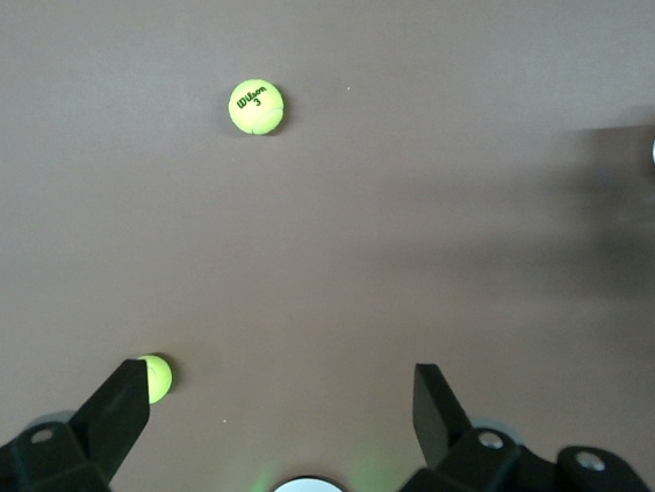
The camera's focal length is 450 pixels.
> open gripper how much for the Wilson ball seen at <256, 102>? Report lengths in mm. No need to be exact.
approx. 66 millimeters
